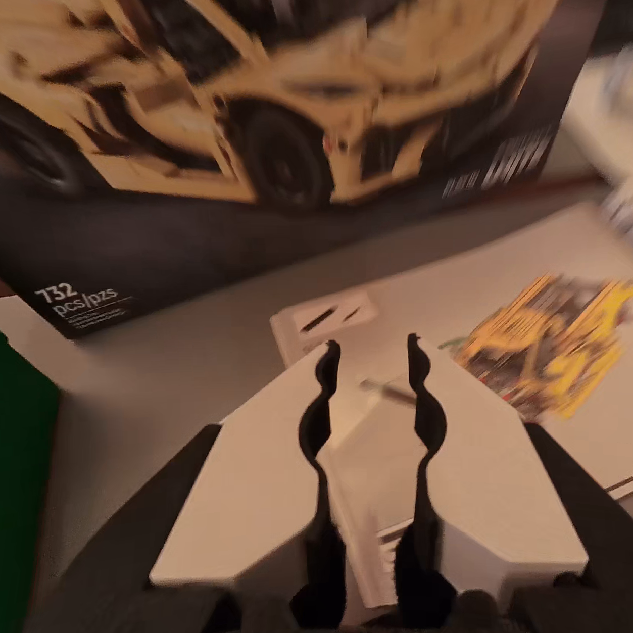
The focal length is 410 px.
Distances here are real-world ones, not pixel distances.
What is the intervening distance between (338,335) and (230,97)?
14.1 cm

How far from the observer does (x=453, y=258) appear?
1.015 ft

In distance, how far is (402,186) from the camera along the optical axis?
303 millimetres

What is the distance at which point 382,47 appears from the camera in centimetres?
23.4

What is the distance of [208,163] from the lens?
0.247 m

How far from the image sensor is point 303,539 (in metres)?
0.065

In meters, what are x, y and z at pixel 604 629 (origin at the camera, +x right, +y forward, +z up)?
(0.040, 0.045, -0.043)

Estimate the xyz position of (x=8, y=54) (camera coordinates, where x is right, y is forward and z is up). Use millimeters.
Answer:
(-113, 195, 95)

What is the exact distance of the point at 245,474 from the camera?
0.080 metres

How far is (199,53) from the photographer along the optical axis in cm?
21.3

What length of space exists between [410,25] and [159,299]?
0.719ft

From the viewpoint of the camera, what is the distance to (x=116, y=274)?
275mm

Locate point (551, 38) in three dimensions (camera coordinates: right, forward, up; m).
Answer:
(0.149, 0.262, 0.169)

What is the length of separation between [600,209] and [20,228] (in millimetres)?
376

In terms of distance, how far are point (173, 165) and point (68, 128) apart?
0.144 ft

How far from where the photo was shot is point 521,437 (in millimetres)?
81
